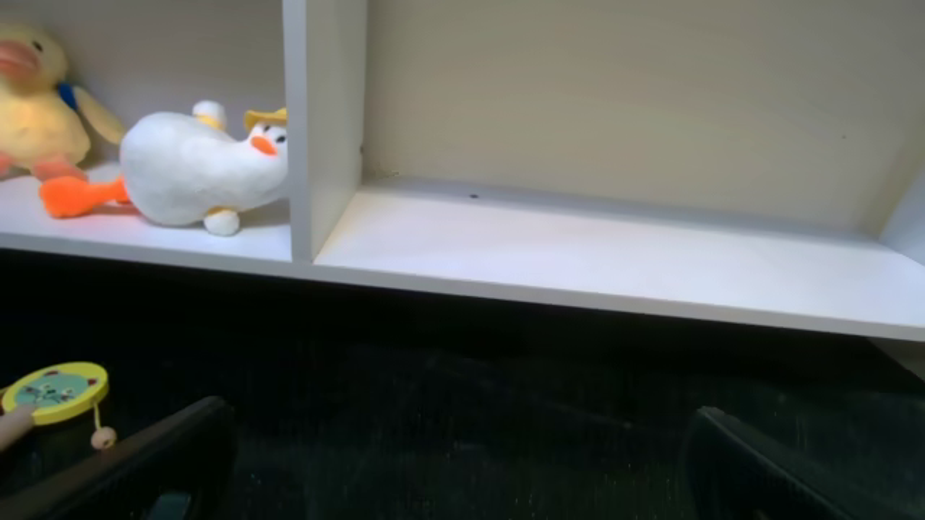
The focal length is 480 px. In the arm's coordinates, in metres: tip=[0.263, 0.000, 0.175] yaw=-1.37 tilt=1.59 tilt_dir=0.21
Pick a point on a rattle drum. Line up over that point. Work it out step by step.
Rattle drum: pixel (54, 393)
Spot straight below the gripper: below the image
Gap right in the image ≈ -0.235 m
Gap up in the image ≈ 0.135 m
Image right, in the arm's axes = (cos(yaw), sin(yaw)) = (cos(-1.37), sin(-1.37)) = (0.199, -0.980)
Image up, in the arm's axes = (-sin(yaw), cos(yaw)) = (0.980, 0.199)
Move = gap right × image right + gap up × image up = -0.235 × (0.199, -0.980) + 0.135 × (0.980, 0.199) = (0.086, 0.257) m
Target = tip + move = (0.263, 0.000) + (0.086, 0.257) = (0.349, 0.257) m
Distance to move = √(0.086² + 0.257²) = 0.271 m
Lined up before moving (within 0.02 m)? 0.271 ≥ 0.02, so no
